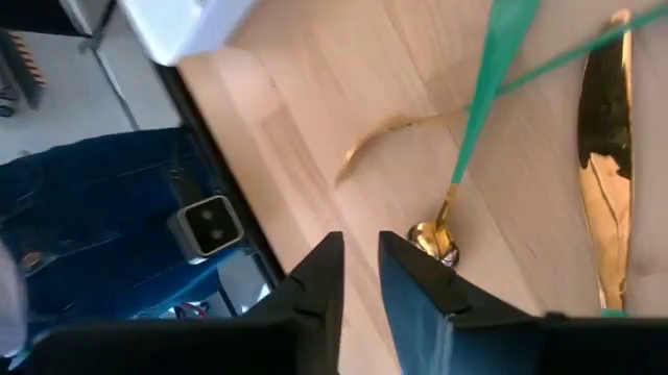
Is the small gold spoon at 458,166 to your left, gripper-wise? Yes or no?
No
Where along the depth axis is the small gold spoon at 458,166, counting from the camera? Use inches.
7 inches
